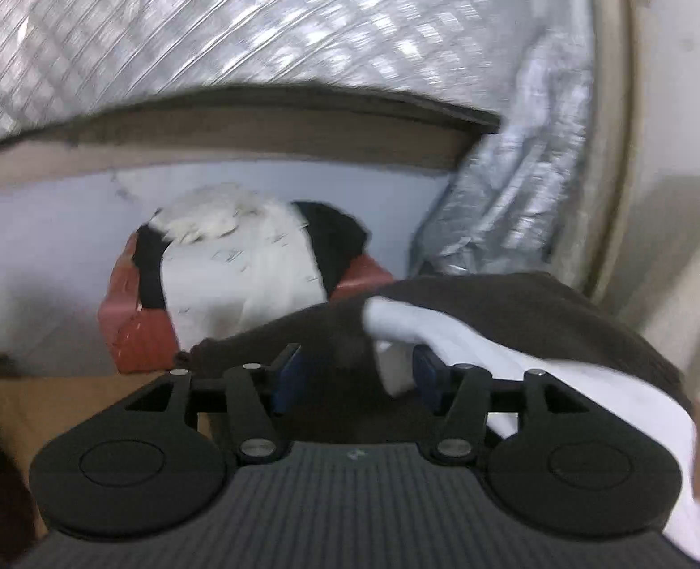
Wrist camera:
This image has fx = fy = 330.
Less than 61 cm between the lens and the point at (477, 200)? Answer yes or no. No
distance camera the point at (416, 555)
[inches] 1.5 in.
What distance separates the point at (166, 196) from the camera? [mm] Somewhere near 606 mm.
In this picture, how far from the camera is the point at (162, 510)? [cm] Depth: 4.2 cm.
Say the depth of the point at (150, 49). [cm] Approximately 40.7 cm.
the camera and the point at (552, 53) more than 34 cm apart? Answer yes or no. Yes
